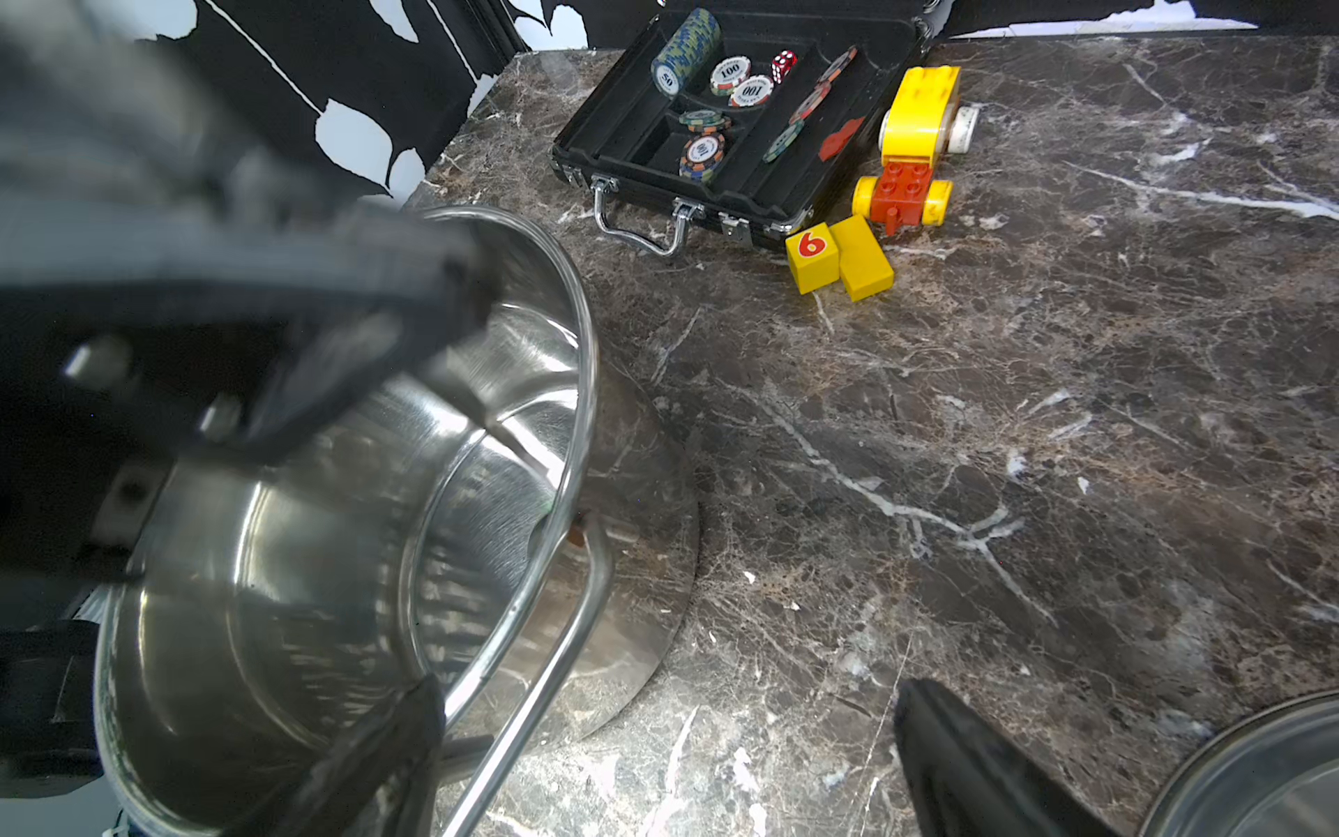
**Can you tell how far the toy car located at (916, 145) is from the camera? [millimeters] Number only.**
302

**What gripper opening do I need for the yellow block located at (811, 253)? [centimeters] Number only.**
3.3

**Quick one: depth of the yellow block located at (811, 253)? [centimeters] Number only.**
32.9

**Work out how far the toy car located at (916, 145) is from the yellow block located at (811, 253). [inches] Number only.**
3.4

